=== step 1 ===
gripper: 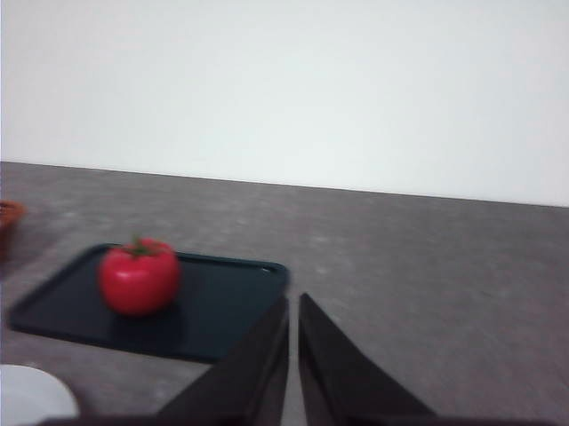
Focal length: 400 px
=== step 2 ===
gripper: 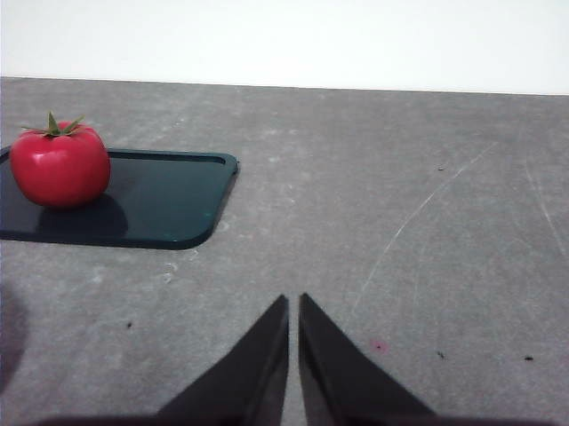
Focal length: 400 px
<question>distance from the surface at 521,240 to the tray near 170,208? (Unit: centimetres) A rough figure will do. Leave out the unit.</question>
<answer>31</answer>
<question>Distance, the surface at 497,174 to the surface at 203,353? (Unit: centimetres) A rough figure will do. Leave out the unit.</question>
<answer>36</answer>
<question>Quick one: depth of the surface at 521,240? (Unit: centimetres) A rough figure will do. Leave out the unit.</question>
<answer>34</answer>
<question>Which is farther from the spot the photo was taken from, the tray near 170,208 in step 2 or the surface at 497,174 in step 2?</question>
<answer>surface at 497,174 in step 2</answer>
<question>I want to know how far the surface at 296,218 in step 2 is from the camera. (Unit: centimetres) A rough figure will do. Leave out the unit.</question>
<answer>36</answer>
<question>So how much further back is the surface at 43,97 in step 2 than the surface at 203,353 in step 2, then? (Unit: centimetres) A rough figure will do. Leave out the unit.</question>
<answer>38</answer>
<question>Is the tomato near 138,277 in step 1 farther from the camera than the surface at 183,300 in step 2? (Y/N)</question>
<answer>Y</answer>
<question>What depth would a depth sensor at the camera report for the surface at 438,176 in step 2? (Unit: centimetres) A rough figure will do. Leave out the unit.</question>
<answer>43</answer>
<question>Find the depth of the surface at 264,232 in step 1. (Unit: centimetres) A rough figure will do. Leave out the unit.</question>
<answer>59</answer>
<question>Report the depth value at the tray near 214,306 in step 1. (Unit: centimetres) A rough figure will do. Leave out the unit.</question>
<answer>43</answer>
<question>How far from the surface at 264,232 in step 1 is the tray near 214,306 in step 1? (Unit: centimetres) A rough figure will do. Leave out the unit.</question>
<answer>18</answer>
